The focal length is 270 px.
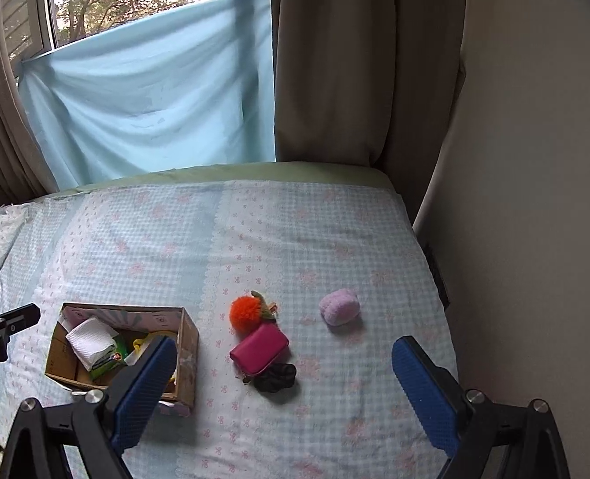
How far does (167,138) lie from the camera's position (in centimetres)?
102.6

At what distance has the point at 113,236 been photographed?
2.261ft

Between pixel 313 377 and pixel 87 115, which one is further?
pixel 87 115

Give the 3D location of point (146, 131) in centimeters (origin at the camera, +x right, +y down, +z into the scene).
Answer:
(-63.7, -49.0, 98.8)

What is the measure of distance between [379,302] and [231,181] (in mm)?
571

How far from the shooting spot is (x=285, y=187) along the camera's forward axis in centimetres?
80.9

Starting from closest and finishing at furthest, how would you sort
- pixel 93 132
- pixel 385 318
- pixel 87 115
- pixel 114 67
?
pixel 385 318 < pixel 114 67 < pixel 87 115 < pixel 93 132

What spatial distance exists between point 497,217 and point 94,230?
117.4 cm

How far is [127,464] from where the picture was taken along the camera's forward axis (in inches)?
11.63

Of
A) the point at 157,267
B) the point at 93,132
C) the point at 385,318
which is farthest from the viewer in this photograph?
the point at 93,132

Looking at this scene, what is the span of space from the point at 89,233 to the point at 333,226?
76.9 centimetres

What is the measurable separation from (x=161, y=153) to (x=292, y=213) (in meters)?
0.761

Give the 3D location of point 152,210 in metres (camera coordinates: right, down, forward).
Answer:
(-0.438, -0.097, 0.754)

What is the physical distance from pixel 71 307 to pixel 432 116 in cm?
110.7

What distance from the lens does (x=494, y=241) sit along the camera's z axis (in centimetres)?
54.9

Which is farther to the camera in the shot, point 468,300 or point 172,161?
point 172,161

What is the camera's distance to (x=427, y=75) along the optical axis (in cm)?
63.0

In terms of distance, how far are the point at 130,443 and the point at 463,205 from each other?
86.1 cm

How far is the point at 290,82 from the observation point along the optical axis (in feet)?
2.363

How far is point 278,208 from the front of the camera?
749 mm

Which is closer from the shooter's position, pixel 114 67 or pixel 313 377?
pixel 313 377

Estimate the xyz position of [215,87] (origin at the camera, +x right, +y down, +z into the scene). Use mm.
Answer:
(-296, -598, 899)

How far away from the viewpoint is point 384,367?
1.506 feet
